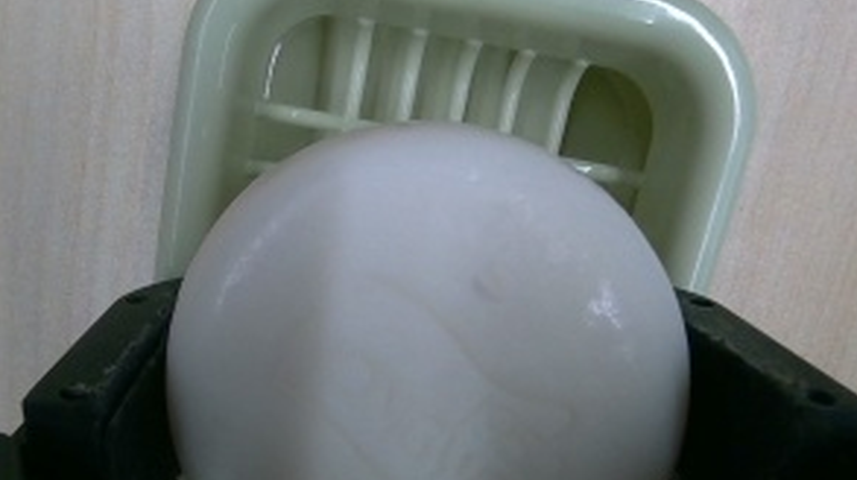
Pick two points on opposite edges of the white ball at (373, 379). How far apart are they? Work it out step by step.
Physical span ≈ 6.1 cm
Edge pixels: (168, 379), (685, 379)
Apparent span = 685 - 168 = 517 px
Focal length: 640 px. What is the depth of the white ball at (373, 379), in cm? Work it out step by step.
Depth = focal length × physical span / apparent span = 640 × 6.1 / 517 = 7.6 cm
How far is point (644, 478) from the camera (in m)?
0.072
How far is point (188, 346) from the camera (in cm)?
7.4
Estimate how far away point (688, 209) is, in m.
0.094
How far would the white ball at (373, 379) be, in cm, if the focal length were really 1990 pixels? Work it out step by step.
Depth = focal length × physical span / apparent span = 1990 × 6.1 / 517 = 23.5 cm
